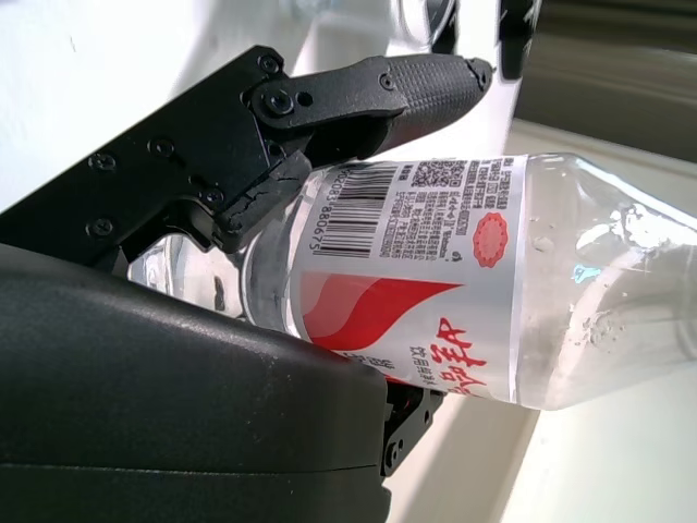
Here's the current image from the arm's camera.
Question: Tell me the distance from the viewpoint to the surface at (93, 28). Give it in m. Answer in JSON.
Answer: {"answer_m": 0.169}

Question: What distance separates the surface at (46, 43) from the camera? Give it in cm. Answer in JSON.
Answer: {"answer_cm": 15.7}

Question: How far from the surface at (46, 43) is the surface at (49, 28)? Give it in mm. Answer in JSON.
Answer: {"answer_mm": 5}

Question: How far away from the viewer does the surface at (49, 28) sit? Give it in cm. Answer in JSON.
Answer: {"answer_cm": 15.6}

